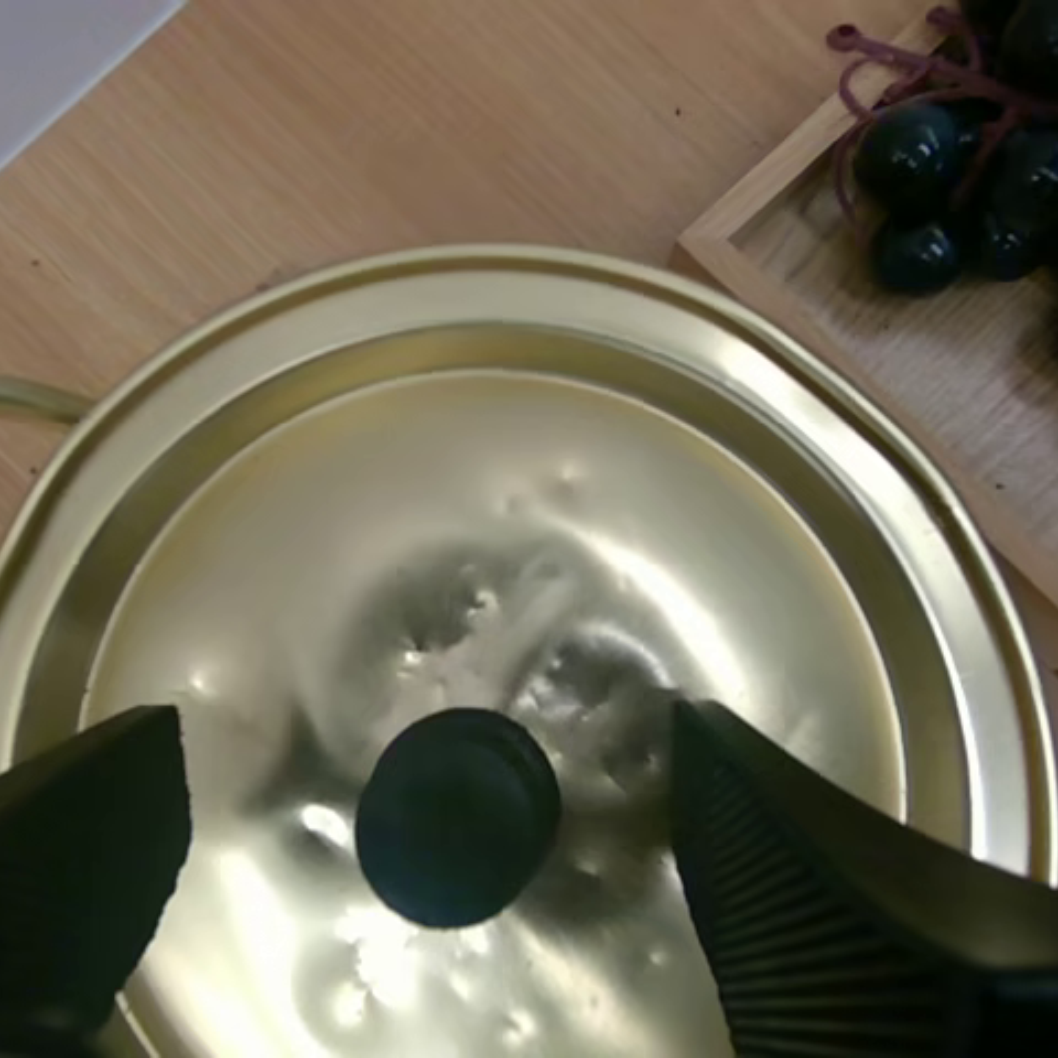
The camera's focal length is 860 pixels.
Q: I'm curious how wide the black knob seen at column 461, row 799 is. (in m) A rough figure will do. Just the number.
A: 0.02
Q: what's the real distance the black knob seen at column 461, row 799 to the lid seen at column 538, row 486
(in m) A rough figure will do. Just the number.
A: 0.05
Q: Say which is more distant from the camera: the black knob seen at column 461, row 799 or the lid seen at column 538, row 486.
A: lid
